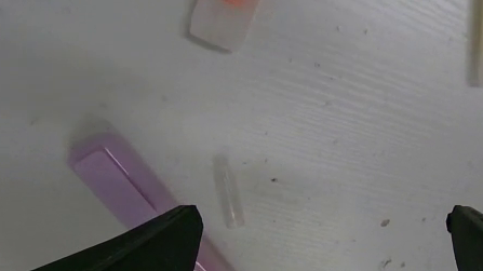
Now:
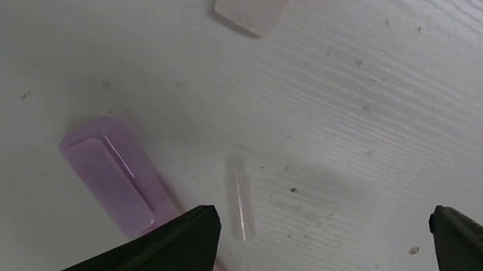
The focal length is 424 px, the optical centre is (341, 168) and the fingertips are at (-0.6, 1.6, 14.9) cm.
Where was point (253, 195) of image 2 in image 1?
[239, 188]
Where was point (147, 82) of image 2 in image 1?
[138, 100]
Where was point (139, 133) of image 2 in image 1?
[136, 143]
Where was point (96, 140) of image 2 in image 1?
[100, 153]
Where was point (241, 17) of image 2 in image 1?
[213, 37]
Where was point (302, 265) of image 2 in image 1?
[288, 245]
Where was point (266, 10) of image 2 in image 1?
[234, 28]
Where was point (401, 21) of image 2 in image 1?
[349, 26]
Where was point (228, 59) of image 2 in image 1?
[205, 73]
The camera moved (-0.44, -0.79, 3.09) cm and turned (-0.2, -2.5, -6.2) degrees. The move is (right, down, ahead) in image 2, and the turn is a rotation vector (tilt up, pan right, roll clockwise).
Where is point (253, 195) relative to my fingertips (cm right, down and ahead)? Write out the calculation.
Same point in image 1: (239, 188)
Lens distortion: small
With the camera's turn undone = (239, 188) rotated by (0.2, 2.5, 6.2) degrees = (257, 176)
Parallax in y = 176 - 195 = -19 px
Pixels from centre = 176 - 168 = 8 px
Depth = (focal length * move down - pixels from centre * move ahead) / parallax = (424 * (-0.79) - 8 * 3.09) / (-19) = (-334.96 - 24.72) / (-19) = -359.68 / (-19) = 18.9 cm
Right of the camera = (x - centre x) * depth / focal length = (253 - 341) * 18.9 / 424 = -3.9 cm
Down from the camera = (y - centre y) * depth / focal length = (195 - 168) * 18.9 / 424 = 1.2 cm
From the fingertips = (right, down, depth) - fingertips = (-3.9, 1.2, 18.9) - (-0.6, 1.6, 14.9) = (-3.3, -0.4, 4.0) cm
Between the fingers? no
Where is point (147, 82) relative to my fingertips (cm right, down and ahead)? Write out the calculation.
Same point in image 1: (138, 100)
Lens distortion: small
With the camera's turn undone = (138, 100) rotated by (0.2, 2.5, 6.2) degrees = (169, 80)
Parallax in x = 169 - 147 = 22 px
Pixels from centre = 169 - 341 = -172 px
Depth = (focal length * move right - pixels from centre * move ahead) / parallax = (424 * (-0.44) - (-172) * 3.09) / 22 = (-186.56 - (-531.48)) / 22 = 344.92 / 22 = 15.7 cm
Right of the camera = (x - centre x) * depth / focal length = (147 - 341) * 15.7 / 424 = -7.2 cm
Down from the camera = (y - centre y) * depth / focal length = (82 - 168) * 15.7 / 424 = -3.2 cm
From the fingertips = (right, down, depth) - fingertips = (-7.2, -3.2, 15.7) - (-0.6, 1.6, 14.9) = (-6.6, -4.8, 0.8) cm
Between the fingers? no
